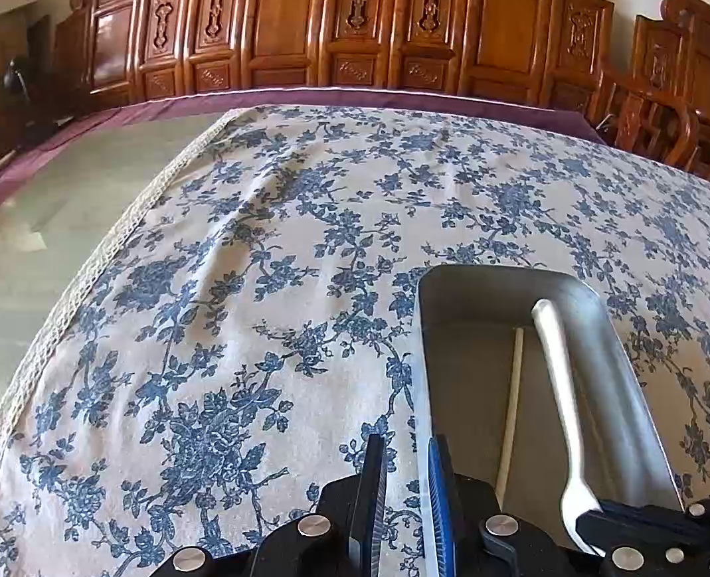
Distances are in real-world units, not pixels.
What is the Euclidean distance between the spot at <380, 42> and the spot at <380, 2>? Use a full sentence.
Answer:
A straight line from the spot at <380, 42> to the spot at <380, 2> would be 146 millimeters long.
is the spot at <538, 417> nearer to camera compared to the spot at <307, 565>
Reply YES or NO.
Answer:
NO.
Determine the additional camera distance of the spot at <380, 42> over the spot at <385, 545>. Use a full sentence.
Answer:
Behind the spot at <385, 545>, at a greater camera distance, sits the spot at <380, 42>, by 958 millimeters.
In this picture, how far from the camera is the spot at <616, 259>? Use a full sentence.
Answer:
The photo places the spot at <616, 259> at a depth of 355 millimeters.
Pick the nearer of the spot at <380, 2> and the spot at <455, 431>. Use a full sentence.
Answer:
Looking at the spot at <380, 2> and the spot at <455, 431>, what sits nearer the lens is the spot at <455, 431>.
